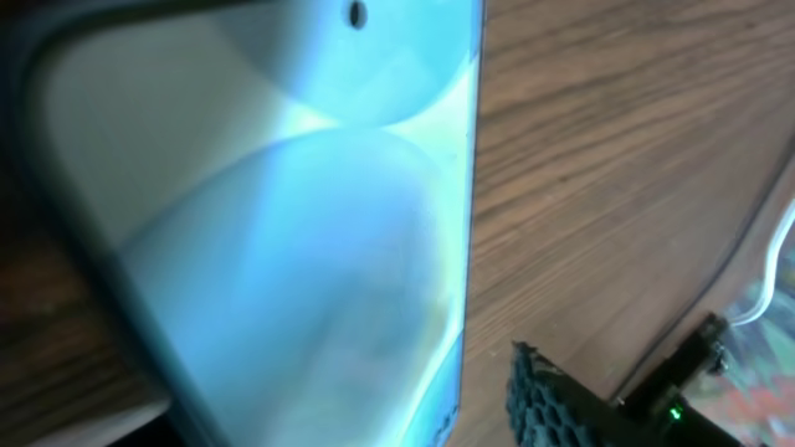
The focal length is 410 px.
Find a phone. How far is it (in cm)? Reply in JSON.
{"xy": [239, 143], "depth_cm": 6.7}
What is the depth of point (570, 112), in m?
0.120
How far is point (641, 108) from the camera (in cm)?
14.4
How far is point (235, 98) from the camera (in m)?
0.063
